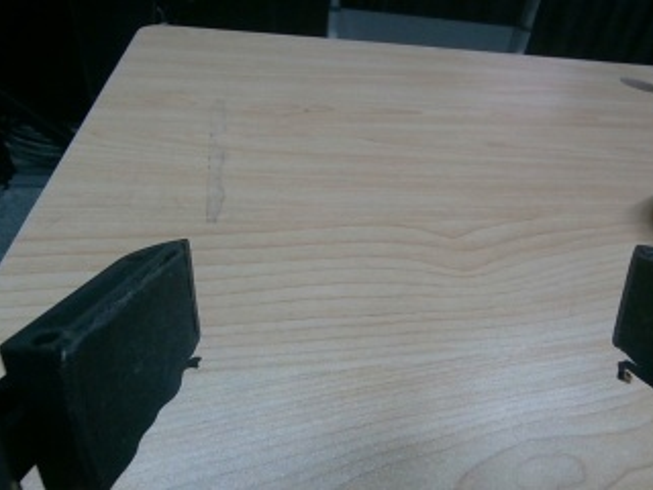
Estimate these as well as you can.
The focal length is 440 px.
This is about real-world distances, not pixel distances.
Query: how far between the spot at (194, 239) and the spot at (517, 325)
Result: Roughly 5.9 inches
Query: Report the depth value at the spot at (321, 43).
Result: Roughly 19.5 inches
Query: How far is the spot at (264, 419) from me, looking through this camera?
Result: Roughly 5.7 inches
